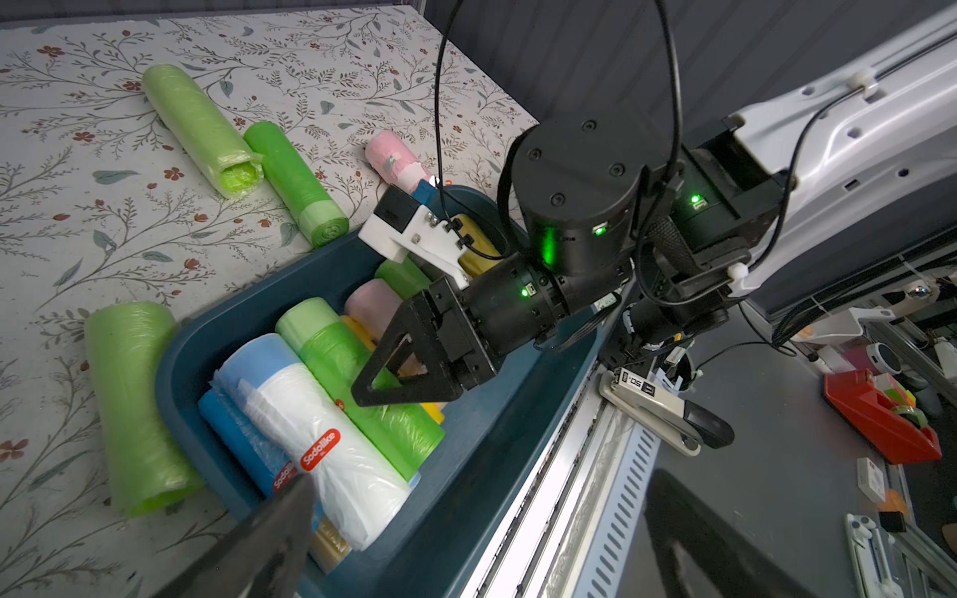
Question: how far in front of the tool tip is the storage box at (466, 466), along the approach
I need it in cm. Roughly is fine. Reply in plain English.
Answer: The approach depth from the fingertips to the storage box at (466, 466) is about 16 cm.

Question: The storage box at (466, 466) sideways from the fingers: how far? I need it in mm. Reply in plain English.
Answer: The lateral move that lines the hand up with the storage box at (466, 466) is 11 mm to the left.

